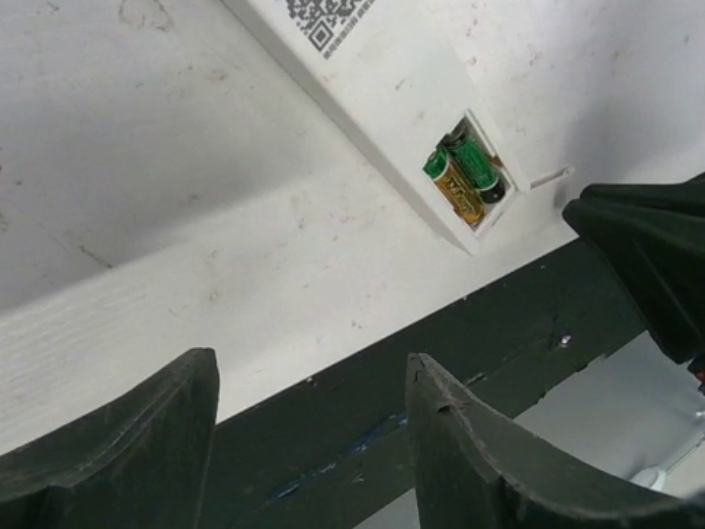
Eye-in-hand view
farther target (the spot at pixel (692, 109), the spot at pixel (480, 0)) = the spot at pixel (692, 109)
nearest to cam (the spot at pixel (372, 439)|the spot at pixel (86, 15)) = the spot at pixel (86, 15)
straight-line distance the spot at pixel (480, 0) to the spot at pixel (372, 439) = 0.20 meters
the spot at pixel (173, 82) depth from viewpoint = 0.15 meters
